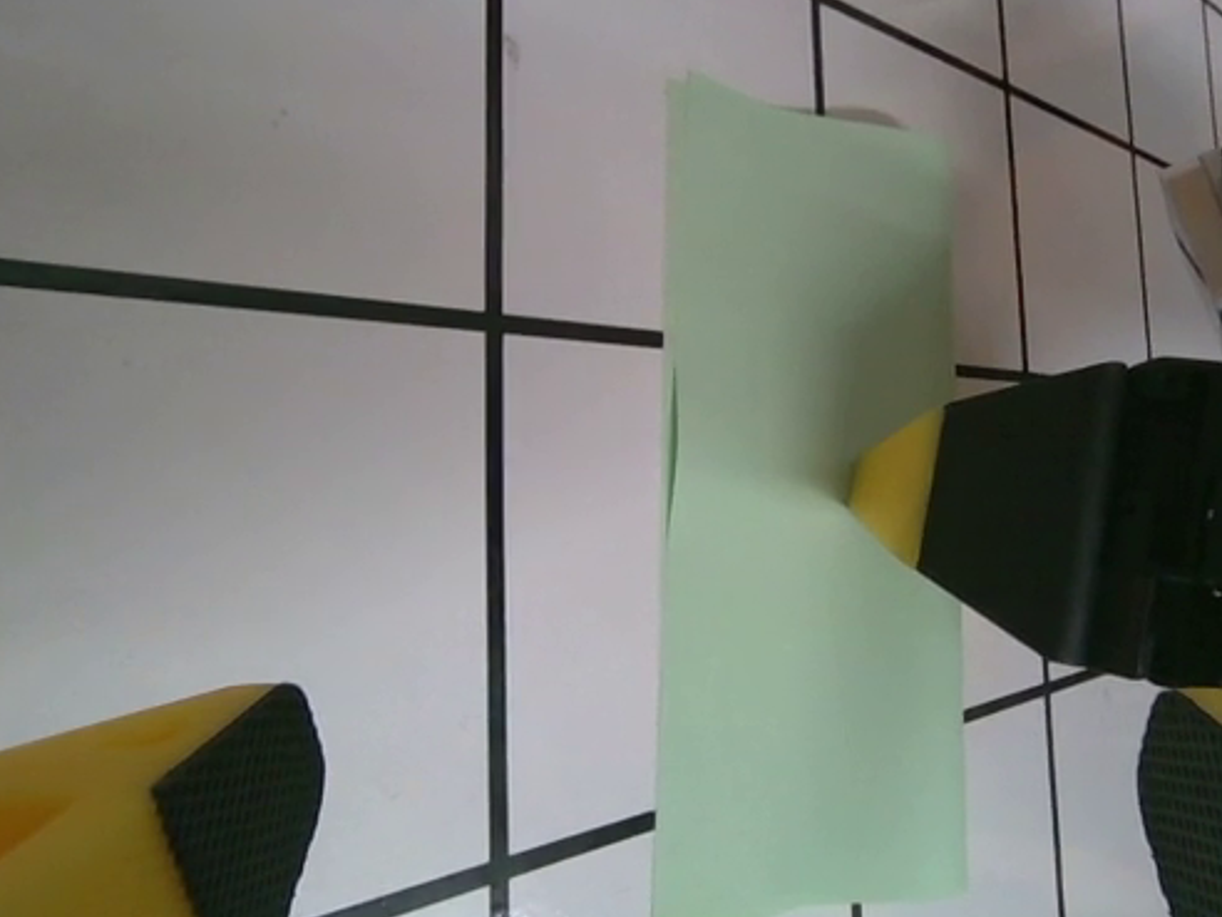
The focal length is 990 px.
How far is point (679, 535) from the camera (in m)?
0.214
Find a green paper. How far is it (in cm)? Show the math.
Position in the image: (810, 654)
Edge pixels: (809, 118), (809, 903)
Apparent span = 903 − 118 = 785 px
Physical span ≈ 19.4 cm
Depth = focal length × physical span / apparent span = 990 × 19.4 / 785 = 24.5 cm
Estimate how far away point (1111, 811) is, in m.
0.334
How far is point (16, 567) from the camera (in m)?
0.132
